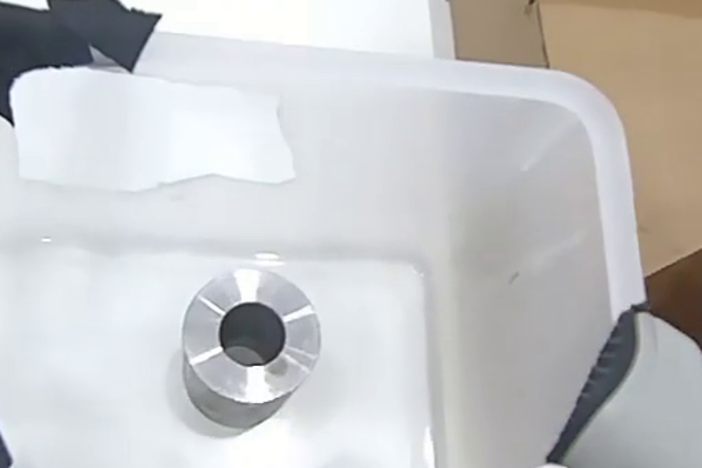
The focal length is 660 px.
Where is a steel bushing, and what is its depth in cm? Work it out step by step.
Pixel: (253, 381)
Edge pixels: (192, 299), (295, 390)
Apparent size = sqrt((295 - 192)^2 + (390 - 299)^2) = 137 px
Real size ≈ 3.8 cm
Distance = focal length * real size / apparent size = 660 * 3.8 / 137 = 18.3 cm
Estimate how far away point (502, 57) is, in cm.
22.7
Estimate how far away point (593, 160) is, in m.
0.156
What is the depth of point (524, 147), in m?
0.174
